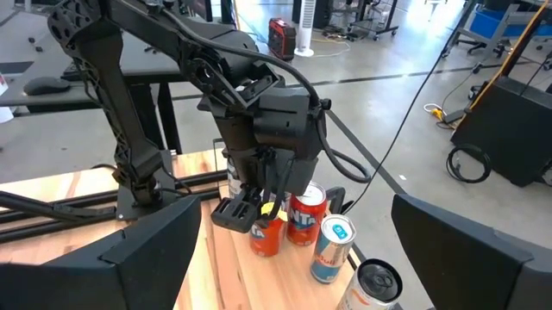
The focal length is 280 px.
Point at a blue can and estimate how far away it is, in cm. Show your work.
Position in the image: (338, 232)
Endpoints: (315, 244), (348, 253)
Apparent span = √((348 − 315)² + (253 − 244)²) = 34 px
Real span ≈ 5.0 cm
Depth = focal length × real span / apparent span = 280 × 5.0 / 34 = 41.2 cm
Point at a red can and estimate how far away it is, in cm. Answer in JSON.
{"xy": [309, 205], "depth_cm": 46.7}
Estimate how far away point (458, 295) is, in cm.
7.4
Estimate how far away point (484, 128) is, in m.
2.076
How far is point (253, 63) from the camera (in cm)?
30.4
